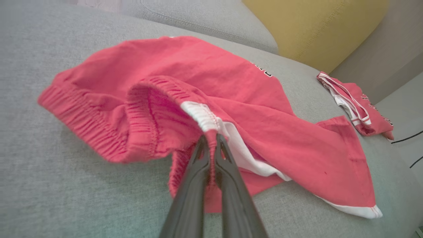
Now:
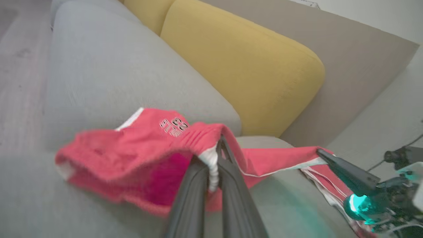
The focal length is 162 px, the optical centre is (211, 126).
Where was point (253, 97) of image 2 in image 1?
[305, 33]
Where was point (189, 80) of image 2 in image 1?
[241, 11]
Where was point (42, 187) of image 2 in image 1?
[128, 18]
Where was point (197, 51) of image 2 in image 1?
out of view
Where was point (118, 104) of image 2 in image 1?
[176, 12]
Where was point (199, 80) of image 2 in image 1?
[251, 14]
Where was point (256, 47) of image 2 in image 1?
out of view
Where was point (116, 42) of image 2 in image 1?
out of view
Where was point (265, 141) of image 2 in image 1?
[302, 66]
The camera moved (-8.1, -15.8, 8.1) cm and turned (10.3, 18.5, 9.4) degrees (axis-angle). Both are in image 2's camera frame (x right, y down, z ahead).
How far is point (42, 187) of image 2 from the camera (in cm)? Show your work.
Match in image 1: (128, 18)
Lens distortion: too large to triangulate
Estimated depth ≈ 13.9 cm
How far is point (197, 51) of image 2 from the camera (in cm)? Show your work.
Match in image 1: out of view, so can't triangulate
Estimated depth ≈ 86.7 cm
